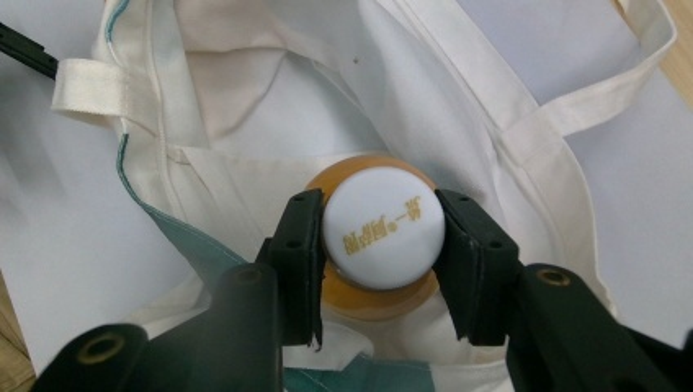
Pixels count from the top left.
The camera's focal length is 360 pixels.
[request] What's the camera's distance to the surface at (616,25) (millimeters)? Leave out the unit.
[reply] 273
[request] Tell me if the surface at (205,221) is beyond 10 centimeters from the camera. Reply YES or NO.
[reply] YES
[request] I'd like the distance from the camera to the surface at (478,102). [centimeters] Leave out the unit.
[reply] 23.4
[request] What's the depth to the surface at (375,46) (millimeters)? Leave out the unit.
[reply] 177
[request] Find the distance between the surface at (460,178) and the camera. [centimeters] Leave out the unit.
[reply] 16.3
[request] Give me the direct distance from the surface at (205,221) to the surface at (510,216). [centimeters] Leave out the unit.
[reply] 17.2
